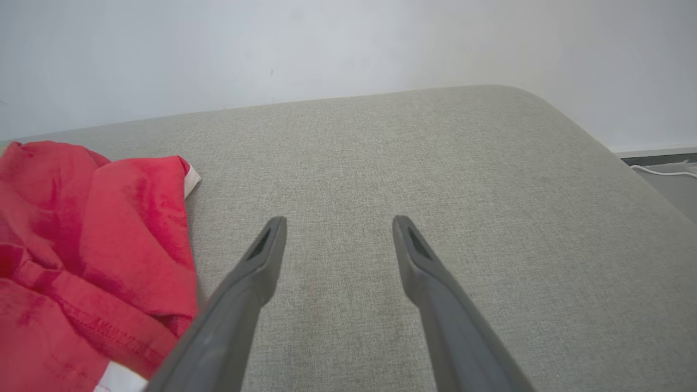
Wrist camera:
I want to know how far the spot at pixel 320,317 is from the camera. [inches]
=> Depth: 6.6 in.
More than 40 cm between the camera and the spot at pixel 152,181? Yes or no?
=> no
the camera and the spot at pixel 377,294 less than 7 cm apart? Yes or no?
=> no
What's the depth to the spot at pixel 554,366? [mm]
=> The depth is 144 mm.
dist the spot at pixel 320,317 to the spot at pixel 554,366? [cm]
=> It's about 13.7 cm.
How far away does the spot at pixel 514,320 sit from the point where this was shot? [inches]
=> Somewhere near 6.4 in.
